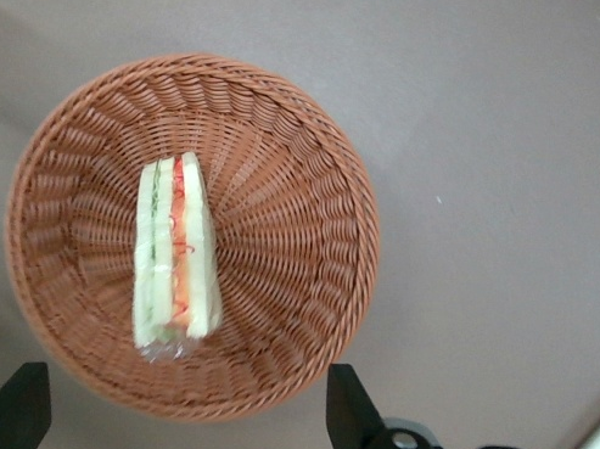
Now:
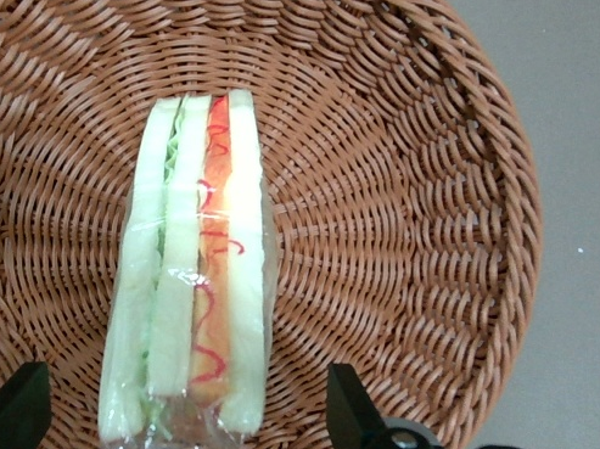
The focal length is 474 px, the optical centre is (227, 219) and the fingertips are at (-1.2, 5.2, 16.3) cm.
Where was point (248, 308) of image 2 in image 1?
[197, 280]
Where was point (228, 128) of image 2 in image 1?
[183, 179]
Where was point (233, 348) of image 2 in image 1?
[190, 300]
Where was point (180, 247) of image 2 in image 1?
[162, 254]
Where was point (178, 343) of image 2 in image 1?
[165, 301]
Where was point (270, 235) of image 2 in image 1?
[208, 238]
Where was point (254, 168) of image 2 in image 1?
[198, 203]
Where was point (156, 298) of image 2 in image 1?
[153, 282]
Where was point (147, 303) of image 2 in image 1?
[149, 285]
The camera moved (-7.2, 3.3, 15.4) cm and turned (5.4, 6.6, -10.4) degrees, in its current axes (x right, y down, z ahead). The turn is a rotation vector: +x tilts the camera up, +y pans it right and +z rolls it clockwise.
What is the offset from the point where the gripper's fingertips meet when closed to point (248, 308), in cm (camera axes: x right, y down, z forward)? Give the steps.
Same point in image 1: (197, 280)
Lens distortion: small
Corrected for the turn = (197, 280) rotated by (-5.4, -6.6, 10.4) degrees = (126, 316)
Shift in x = 126 - 248 = -122 px
Pixels from centre = 126 - 227 = -101 px
Depth = (focal length · move right - pixels from centre · move ahead) / shift = (474 · (-7.2) - (-101) · 15.4) / (-122) = (-3412.8 - (-1555.4)) / (-122) = -1857.4 / (-122) = 15.2 cm
Right of the camera = (x - centre x) · depth / focal length = (248 - 227) · 15.2 / 474 = 0.7 cm
Down from the camera = (y - centre y) · depth / focal length = (308 - 219) · 15.2 / 474 = 2.9 cm
Offset = (right, down, depth) - fingertips = (0.7, 2.9, 15.2) - (-1.2, 5.2, 16.3) = (1.9, -2.3, -1.1) cm
Would closing now pinch that exact spot? no
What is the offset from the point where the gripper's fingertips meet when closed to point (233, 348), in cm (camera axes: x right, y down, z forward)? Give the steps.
Same point in image 1: (190, 300)
Lens distortion: small
Corrected for the turn = (190, 300) rotated by (-5.4, -6.6, 10.4) degrees = (114, 335)
Shift in x = 114 - 233 = -119 px
Pixels from centre = 114 - 227 = -113 px
Depth = (focal length · move right - pixels from centre · move ahead) / shift = (474 · (-7.2) - (-113) · 15.4) / (-119) = (-3412.8 - (-1740.2)) / (-119) = -1672.6 / (-119) = 14.1 cm
Right of the camera = (x - centre x) · depth / focal length = (233 - 227) · 14.1 / 474 = 0.2 cm
Down from the camera = (y - centre y) · depth / focal length = (348 - 219) · 14.1 / 474 = 3.8 cm
Offset = (right, down, depth) - fingertips = (0.2, 3.8, 14.1) - (-1.2, 5.2, 16.3) = (1.4, -1.4, -2.2) cm
Would closing now pinch that exact spot? maybe
